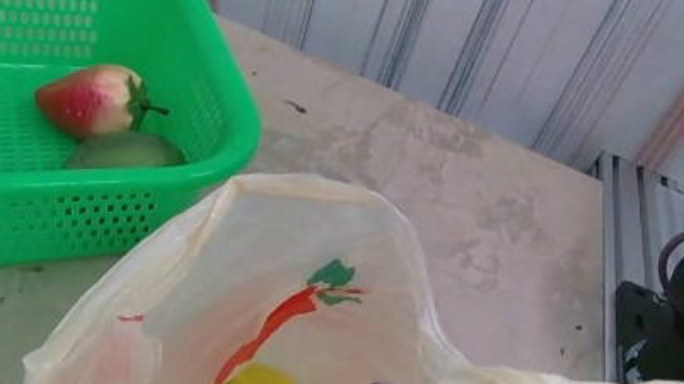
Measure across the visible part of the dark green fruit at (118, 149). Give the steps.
Actual size: about 6.0 cm
Edges: (77, 149), (179, 149)
Apparent size = 179 - 77 = 102 px
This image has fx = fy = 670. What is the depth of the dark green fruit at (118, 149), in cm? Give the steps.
Distance from the camera = focal length * actual size / apparent size = 670 * 6.0 / 102 = 39.4 cm
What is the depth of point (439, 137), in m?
0.646
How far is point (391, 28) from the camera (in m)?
0.710
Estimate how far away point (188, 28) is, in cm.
47.9
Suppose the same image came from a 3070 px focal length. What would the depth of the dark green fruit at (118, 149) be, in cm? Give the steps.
Distance from the camera = focal length * actual size / apparent size = 3070 * 6.0 / 102 = 180.6 cm
